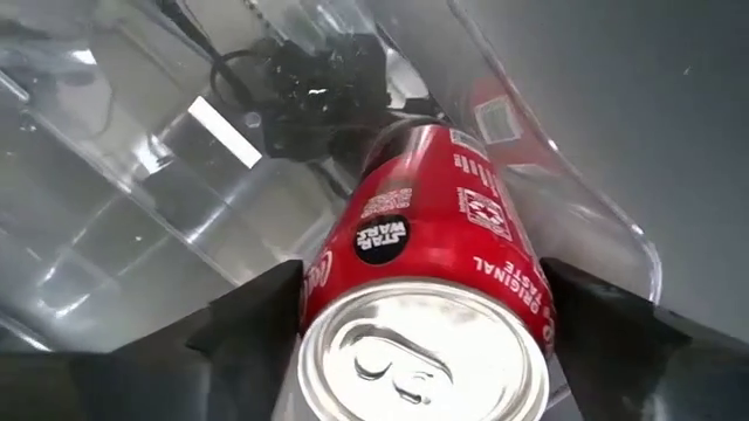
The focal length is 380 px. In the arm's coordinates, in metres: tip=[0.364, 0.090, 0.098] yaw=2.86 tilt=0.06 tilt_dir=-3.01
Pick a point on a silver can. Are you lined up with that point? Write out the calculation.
Silver can: at (419, 352)
Spot straight below the gripper: (416, 276)
Error right in the image ≈ -0.003 m
Error up in the image ≈ -0.005 m
Image right, in the arm's axes = (cos(yaw), sin(yaw)) = (cos(2.86), sin(2.86)) = (-0.961, 0.278)
Image up, in the arm's axes = (-sin(yaw), cos(yaw)) = (-0.278, -0.961)
Move = error right × image right + error up × image up = -0.003 × (-0.961, 0.278) + (-0.005) × (-0.278, -0.961) = (0.004, 0.004) m
Goal = tip + move = (0.364, 0.090) + (0.004, 0.004) = (0.368, 0.094) m
Length of the move = √(0.004² + 0.004²) = 0.006 m
Lined up (within 0.02 m)? 0.006 < 0.02, so yes
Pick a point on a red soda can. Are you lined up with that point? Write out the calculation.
Red soda can: at (427, 305)
Spot straight below the gripper: (416, 276)
Error right in the image ≈ -0.002 m
Error up in the image ≈ 0.009 m, after correcting for the viewing angle (in raw pixels, the point is below the landing spot)
Image right, in the arm's axes = (cos(yaw), sin(yaw)) = (cos(2.86), sin(2.86)) = (-0.961, 0.278)
Image up, in the arm's axes = (-sin(yaw), cos(yaw)) = (-0.278, -0.961)
Move = error right × image right + error up × image up = -0.002 × (-0.961, 0.278) + 0.009 × (-0.278, -0.961) = (-0.001, -0.009) m
Goal = tip + move = (0.364, 0.090) + (-0.001, -0.009) = (0.363, 0.081) m
Length of the move = √((-0.001)² + (-0.009)²) = 0.009 m
Lined up (within 0.02 m)? 0.009 < 0.02, so yes
